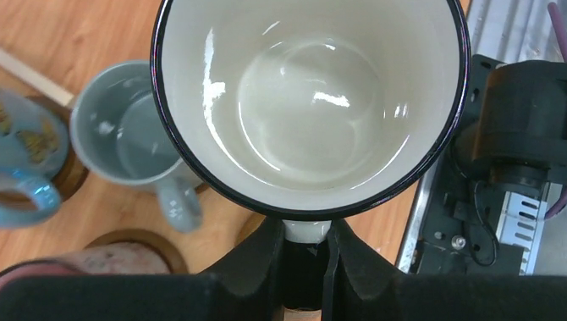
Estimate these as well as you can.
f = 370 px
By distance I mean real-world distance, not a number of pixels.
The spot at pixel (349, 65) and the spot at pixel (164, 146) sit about 262 millimetres from each other.
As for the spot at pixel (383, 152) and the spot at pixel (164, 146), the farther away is the spot at pixel (164, 146).
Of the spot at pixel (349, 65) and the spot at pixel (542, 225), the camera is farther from the spot at pixel (542, 225).
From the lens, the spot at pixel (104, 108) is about 303 millimetres away.
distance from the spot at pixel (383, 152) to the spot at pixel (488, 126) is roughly 168 millimetres
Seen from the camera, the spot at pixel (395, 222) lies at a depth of 349 millimetres.
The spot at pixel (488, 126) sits 240 millimetres from the camera.
